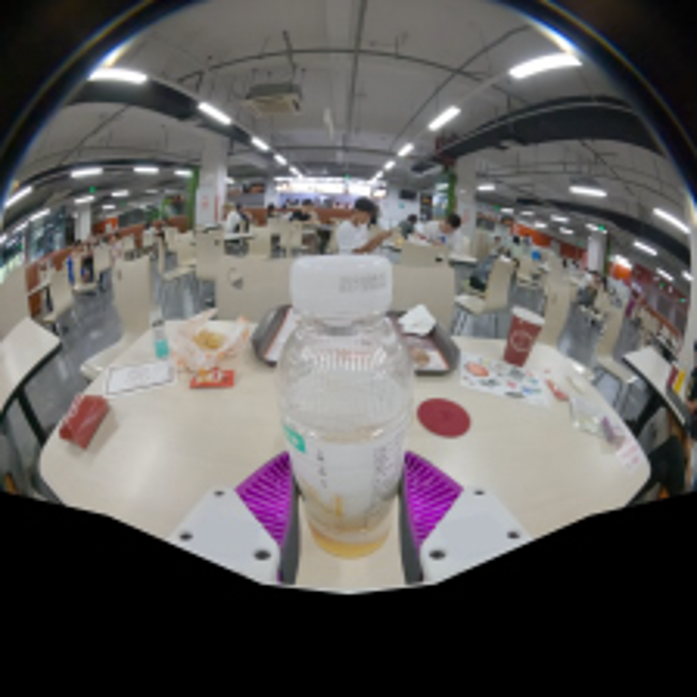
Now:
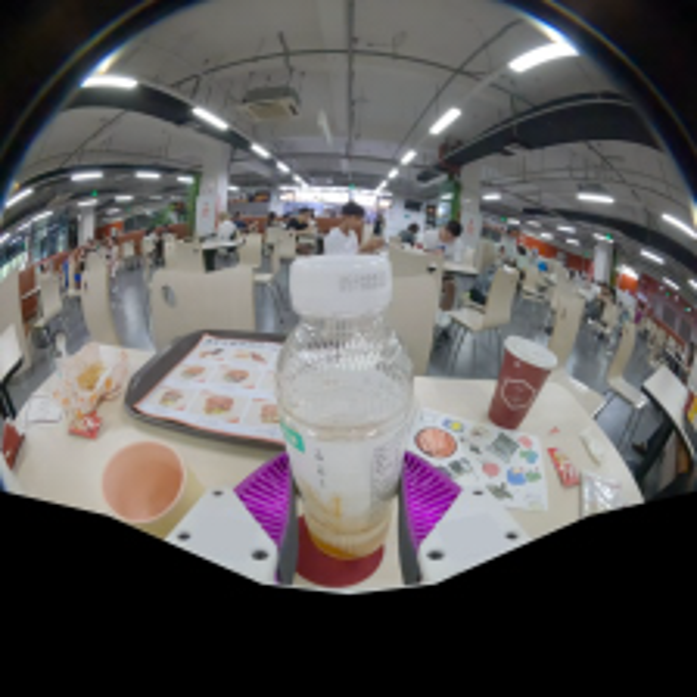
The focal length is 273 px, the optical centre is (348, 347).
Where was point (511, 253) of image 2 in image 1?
[506, 242]
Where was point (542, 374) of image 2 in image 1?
[537, 330]
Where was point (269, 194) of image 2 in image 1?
[264, 185]
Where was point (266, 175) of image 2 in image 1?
[261, 167]
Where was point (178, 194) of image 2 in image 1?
[174, 188]
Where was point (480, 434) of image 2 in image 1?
[502, 369]
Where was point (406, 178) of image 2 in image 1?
[401, 169]
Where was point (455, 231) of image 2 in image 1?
[455, 223]
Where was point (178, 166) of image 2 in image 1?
[176, 160]
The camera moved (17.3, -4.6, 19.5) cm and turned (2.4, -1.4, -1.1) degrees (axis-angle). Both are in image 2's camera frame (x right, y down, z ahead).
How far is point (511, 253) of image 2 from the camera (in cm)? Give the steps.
Same point in image 1: (506, 242)
Lens distortion: too large to triangulate
Estimated depth ≈ 530.1 cm
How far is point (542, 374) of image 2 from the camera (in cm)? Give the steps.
Same point in image 1: (537, 330)
Lens distortion: too large to triangulate
Estimated depth ≈ 30.1 cm
